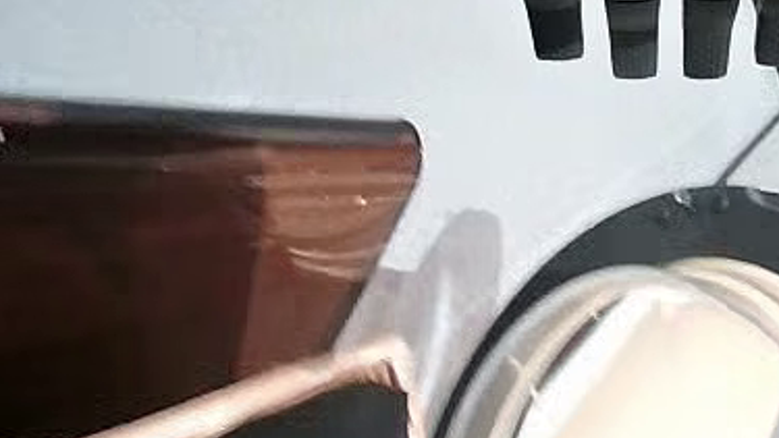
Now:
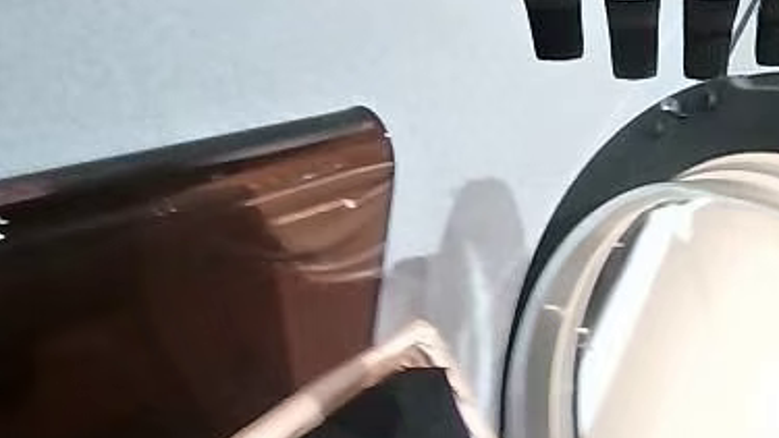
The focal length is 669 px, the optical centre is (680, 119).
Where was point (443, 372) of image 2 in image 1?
[404, 396]
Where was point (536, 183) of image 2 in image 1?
[531, 230]
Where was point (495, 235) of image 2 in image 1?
[473, 269]
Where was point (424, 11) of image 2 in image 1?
[476, 39]
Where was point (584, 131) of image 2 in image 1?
[587, 192]
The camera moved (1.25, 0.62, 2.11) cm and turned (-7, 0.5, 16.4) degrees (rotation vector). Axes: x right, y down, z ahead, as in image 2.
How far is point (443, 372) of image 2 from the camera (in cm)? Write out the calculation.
In image 1: (404, 396)
Lens distortion: small
With the camera's turn undone = (404, 396) rotated by (7, -0.5, -16.4) degrees = (485, 369)
Shift in x = 485 − 443 = 42 px
Pixels from centre = 485 − 680 = -195 px
Depth = (focal length × move right − pixels from centre × move ahead) / shift = (669 × 1.25 − (-195) × 2.11) / 42 = (836.25 − (-411.45)) / 42 = 1247.7 / 42 = 29.7 cm
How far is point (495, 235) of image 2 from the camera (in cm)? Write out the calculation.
In image 1: (473, 269)
Lens distortion: small
With the camera's turn undone = (473, 269) rotated by (7, -0.5, -16.4) degrees = (510, 238)
Shift in x = 510 − 495 = 15 px
Pixels from centre = 510 − 680 = -170 px
Depth = (focal length × move right − pixels from centre × move ahead) / shift = (669 × 1.25 − (-170) × 2.11) / 15 = (836.25 − (-358.7)) / 15 = 1194.95 / 15 = 79.7 cm
